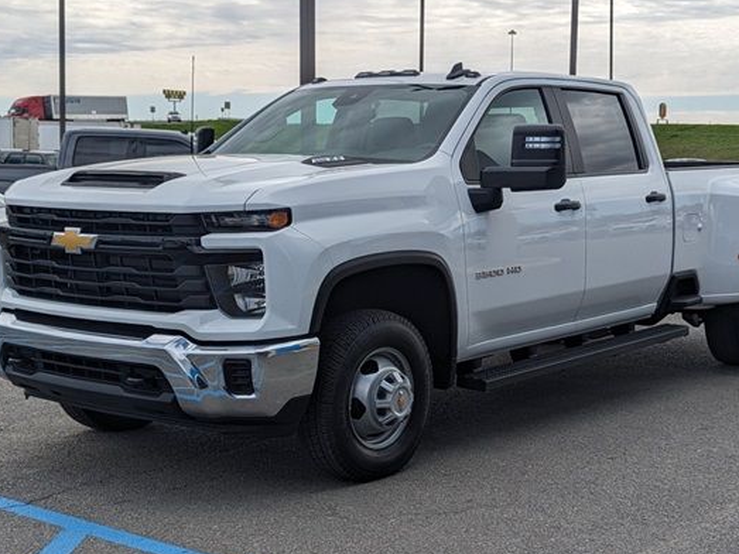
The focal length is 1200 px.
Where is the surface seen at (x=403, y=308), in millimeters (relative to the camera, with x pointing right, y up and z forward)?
(176, -164, 6209)

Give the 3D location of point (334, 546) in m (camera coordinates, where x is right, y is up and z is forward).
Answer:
(-0.15, -1.11, 4.97)

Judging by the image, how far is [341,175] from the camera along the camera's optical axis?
5.69 m

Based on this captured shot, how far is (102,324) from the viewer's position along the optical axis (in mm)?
5620

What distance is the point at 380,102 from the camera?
6.96 m

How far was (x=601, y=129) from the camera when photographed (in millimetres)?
7691

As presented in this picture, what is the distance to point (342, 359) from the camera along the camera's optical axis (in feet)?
18.3

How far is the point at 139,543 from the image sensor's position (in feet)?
16.5

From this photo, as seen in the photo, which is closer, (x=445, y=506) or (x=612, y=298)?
(x=445, y=506)

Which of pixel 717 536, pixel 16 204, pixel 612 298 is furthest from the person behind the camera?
pixel 612 298

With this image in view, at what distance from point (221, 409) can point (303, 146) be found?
6.73 feet

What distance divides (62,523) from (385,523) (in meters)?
1.42

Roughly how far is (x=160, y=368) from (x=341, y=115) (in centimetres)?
226

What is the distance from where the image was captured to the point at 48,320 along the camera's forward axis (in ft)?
19.3

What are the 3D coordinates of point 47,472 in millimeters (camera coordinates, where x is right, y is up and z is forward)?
(-1644, -999, 6158)

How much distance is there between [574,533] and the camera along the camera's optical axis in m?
5.11

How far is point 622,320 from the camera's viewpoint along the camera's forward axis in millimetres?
7688

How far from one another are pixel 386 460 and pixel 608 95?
331cm

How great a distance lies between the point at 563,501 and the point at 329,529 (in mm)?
1146

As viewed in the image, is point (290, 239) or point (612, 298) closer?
point (290, 239)

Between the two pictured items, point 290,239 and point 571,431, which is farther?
point 571,431

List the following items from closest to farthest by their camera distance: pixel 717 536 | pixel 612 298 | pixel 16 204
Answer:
pixel 717 536, pixel 16 204, pixel 612 298

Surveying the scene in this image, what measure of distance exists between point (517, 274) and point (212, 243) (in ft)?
6.60
